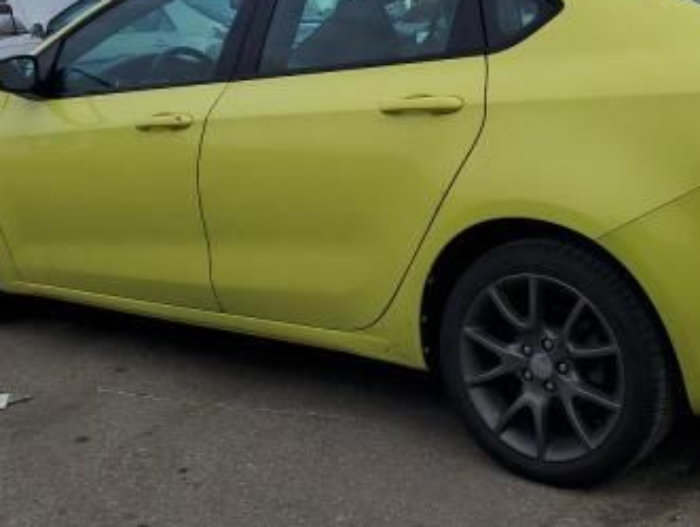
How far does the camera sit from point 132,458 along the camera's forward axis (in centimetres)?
356

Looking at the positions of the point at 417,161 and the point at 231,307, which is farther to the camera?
the point at 231,307

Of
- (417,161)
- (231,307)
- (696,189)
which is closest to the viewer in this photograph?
(696,189)

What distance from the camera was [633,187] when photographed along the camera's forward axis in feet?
9.13

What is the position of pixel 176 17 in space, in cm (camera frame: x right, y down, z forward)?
(-59, -84, 403)

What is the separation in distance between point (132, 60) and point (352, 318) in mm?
1338

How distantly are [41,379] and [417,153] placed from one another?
185 cm

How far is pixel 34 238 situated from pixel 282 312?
4.15 feet

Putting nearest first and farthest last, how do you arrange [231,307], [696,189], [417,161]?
[696,189], [417,161], [231,307]

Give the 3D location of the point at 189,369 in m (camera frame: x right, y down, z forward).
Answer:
(-0.58, 0.38, 4.33)

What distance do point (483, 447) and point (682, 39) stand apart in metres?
1.26

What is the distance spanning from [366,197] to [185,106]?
2.73 feet

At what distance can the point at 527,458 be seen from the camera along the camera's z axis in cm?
317

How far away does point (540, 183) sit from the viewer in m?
2.93

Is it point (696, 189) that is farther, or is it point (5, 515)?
point (5, 515)

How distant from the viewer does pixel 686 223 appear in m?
2.72

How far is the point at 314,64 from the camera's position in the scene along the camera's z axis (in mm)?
3543

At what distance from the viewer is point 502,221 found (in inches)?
121

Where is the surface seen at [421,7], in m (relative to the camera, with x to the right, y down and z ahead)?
(0.21, -0.74, 3.33)

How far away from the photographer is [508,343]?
317 centimetres

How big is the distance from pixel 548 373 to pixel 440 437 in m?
0.59

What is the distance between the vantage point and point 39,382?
4.30 metres
